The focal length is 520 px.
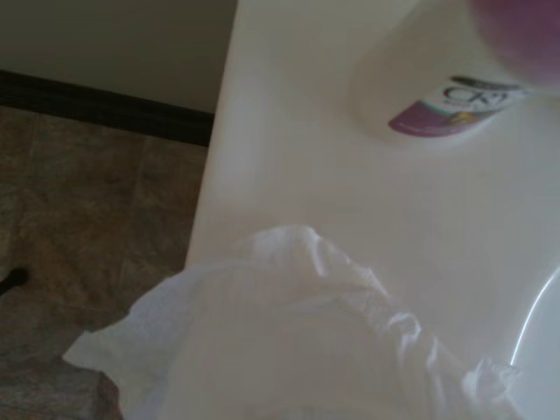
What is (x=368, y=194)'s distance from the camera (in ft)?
0.623

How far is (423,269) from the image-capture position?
0.192 m

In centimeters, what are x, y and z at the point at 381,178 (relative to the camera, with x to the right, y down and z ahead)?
(3.4, -1.3, 19.0)

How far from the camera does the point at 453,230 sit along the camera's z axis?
194 millimetres

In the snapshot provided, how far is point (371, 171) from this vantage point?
190 mm

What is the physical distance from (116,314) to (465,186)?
827mm

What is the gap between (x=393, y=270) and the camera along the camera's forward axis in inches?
7.50

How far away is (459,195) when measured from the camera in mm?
195

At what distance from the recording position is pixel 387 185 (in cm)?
19.1

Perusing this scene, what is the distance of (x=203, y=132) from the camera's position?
0.927 meters

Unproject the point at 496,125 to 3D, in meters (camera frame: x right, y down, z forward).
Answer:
(0.078, -0.033, 0.197)

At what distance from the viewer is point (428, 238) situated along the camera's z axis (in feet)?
0.632

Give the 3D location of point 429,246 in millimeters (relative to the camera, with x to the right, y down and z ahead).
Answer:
(52, 12, 193)
